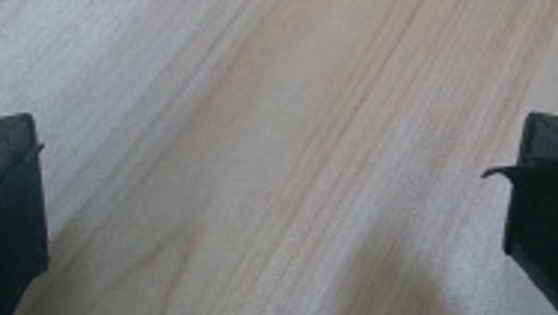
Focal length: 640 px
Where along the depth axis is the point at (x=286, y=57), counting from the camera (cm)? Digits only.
13
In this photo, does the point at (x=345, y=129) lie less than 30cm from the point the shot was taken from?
Yep
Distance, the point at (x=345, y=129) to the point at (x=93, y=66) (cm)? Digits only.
5
